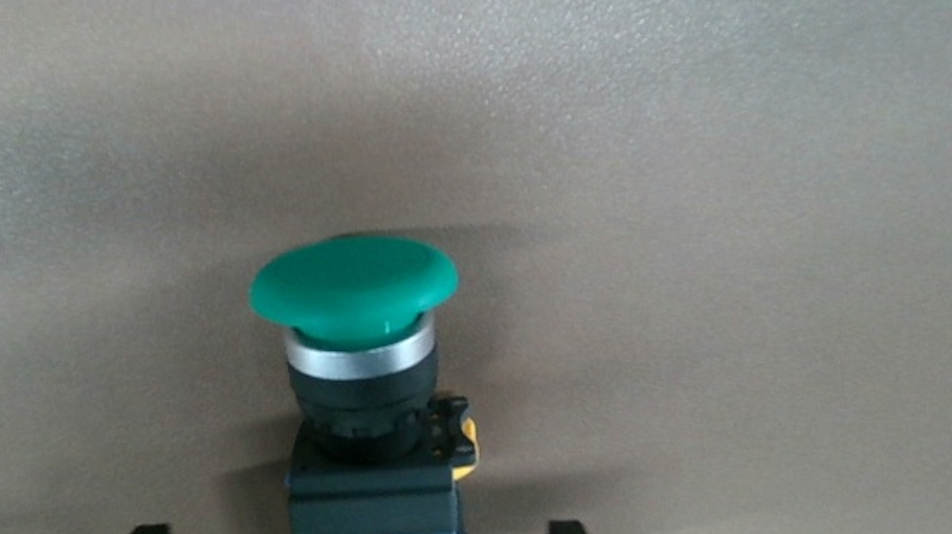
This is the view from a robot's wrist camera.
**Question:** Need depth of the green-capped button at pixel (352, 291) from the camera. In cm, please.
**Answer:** 11.9

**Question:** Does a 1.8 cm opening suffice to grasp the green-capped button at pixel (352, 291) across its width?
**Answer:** no

